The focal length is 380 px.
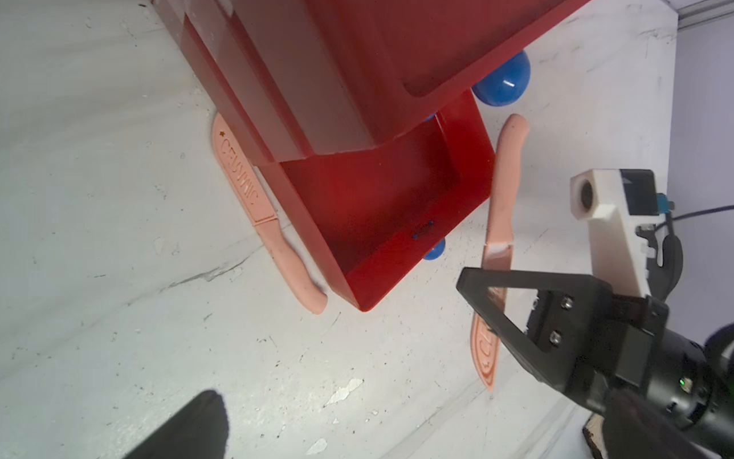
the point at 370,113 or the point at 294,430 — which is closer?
the point at 370,113

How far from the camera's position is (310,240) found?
12.28 inches

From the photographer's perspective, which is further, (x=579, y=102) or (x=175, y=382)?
(x=579, y=102)

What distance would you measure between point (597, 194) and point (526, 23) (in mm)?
145

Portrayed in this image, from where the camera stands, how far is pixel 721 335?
0.229 m

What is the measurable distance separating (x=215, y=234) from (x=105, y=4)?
0.161m

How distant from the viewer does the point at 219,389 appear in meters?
0.325

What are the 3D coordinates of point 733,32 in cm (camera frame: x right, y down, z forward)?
(64.8, -32.6, 56.9)

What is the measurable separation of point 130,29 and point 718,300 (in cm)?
86.1

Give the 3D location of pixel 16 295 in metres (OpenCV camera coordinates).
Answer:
(-0.209, 0.035, 0.271)

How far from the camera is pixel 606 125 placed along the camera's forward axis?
0.524 metres

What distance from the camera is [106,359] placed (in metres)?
0.293

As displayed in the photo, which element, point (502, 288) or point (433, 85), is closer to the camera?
point (433, 85)

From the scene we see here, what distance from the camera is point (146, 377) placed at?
30.4 centimetres

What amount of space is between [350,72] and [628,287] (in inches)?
8.59

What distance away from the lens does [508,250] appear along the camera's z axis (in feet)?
0.815

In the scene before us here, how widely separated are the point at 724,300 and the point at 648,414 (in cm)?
74.8

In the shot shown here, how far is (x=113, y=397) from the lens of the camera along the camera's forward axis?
0.974ft

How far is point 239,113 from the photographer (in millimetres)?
251

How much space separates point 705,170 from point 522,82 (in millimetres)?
686

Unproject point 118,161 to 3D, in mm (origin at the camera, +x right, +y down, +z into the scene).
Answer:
(-165, -45, 284)

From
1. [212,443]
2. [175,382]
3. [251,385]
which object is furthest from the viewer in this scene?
[251,385]

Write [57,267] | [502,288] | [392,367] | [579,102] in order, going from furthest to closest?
[579,102] → [392,367] → [57,267] → [502,288]
